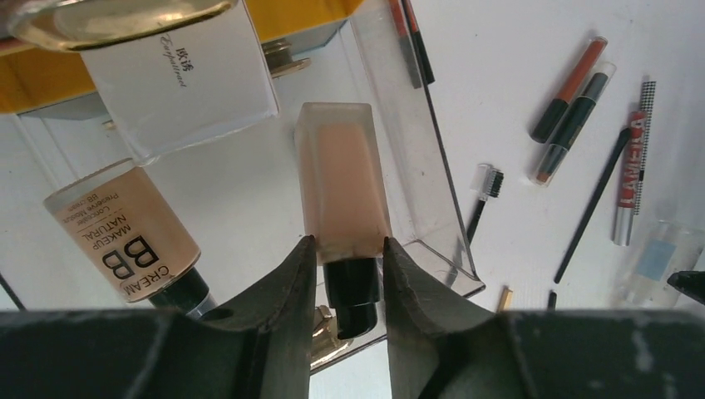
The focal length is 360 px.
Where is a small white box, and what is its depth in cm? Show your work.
Location: (182, 79)
Edges: (108, 110), (262, 54)
Size in pixels = sqrt((262 - 108)**2 + (110 - 54)**2) = 164 px
True size ~ 5.4 cm
Distance from the camera = focal length * true size / size in pixels = 360 * 5.4 / 164 = 11.9 cm
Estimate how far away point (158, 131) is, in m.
0.122
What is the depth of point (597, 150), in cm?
34.5
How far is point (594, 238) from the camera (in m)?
0.364
